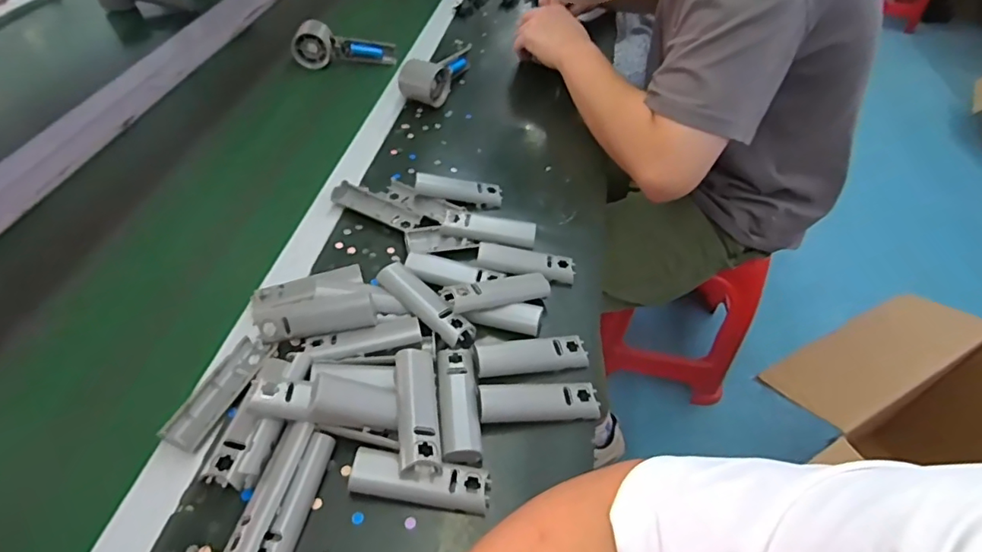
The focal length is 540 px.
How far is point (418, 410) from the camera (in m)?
0.421
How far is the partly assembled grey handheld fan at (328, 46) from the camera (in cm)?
87.8
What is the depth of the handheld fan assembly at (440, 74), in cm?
84.2
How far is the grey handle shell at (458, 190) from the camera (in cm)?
64.7
